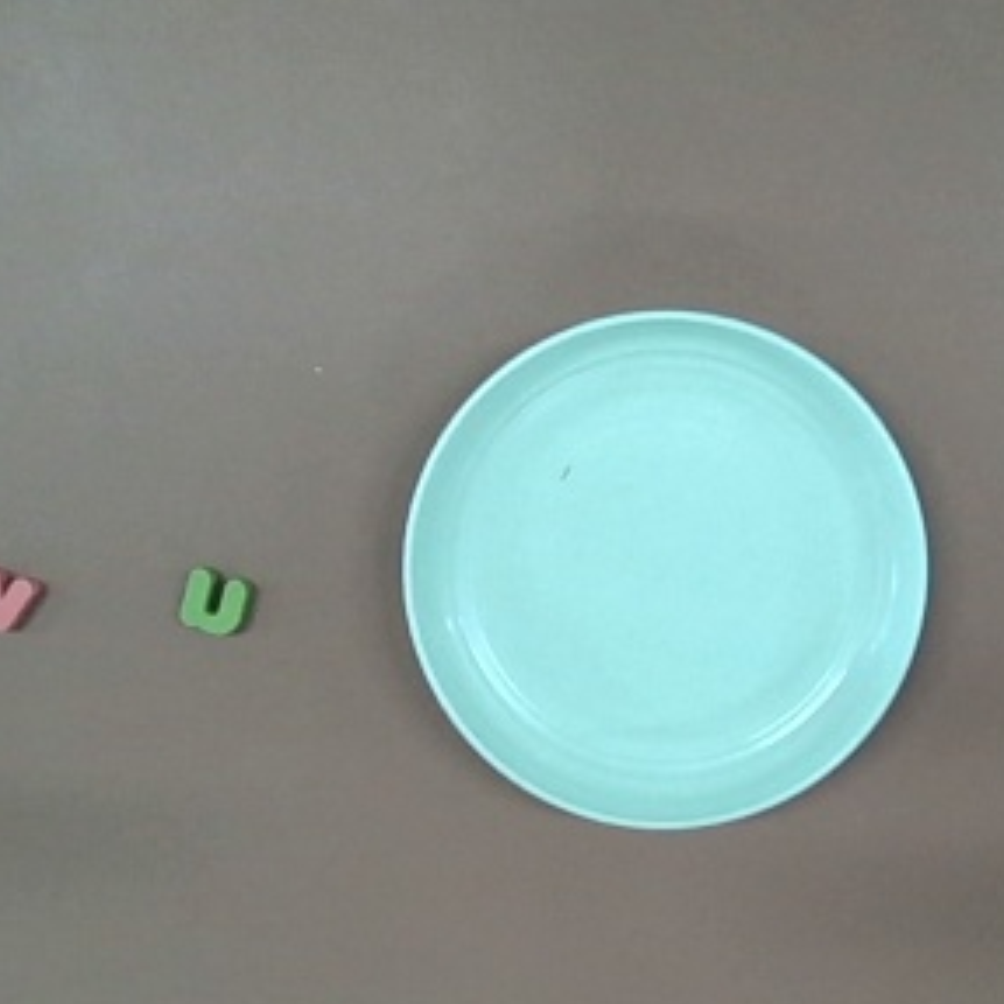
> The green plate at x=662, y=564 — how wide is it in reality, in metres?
~0.200 metres
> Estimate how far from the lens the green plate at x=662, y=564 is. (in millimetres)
~534 millimetres
